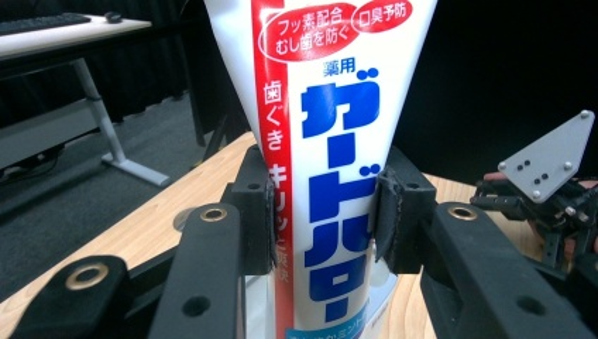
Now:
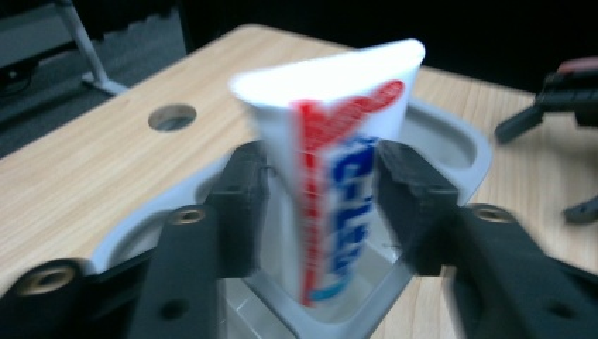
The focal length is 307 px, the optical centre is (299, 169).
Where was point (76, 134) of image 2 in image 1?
[117, 237]
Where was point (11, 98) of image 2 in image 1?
[38, 179]
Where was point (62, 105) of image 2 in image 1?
[82, 183]
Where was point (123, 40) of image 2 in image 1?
[140, 120]
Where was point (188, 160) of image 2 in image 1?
hidden
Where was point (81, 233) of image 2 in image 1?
hidden
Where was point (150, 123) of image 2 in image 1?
[174, 225]
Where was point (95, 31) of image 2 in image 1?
[116, 115]
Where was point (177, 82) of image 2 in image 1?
[194, 186]
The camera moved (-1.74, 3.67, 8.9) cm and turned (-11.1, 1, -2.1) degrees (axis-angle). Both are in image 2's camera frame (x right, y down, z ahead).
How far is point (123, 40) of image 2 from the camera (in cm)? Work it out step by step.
Match in image 1: (140, 120)
Lens distortion: small
With the camera's turn undone = (140, 120) rotated by (11.1, -1, 2.1) degrees = (127, 49)
Shift in y = 49 − 40 = 9 px, too small to triangulate
Depth by eye ≈ 193.7 cm
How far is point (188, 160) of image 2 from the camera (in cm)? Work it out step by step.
Match in image 1: hidden, so can't triangulate
Depth by eye ≈ 28.1 cm
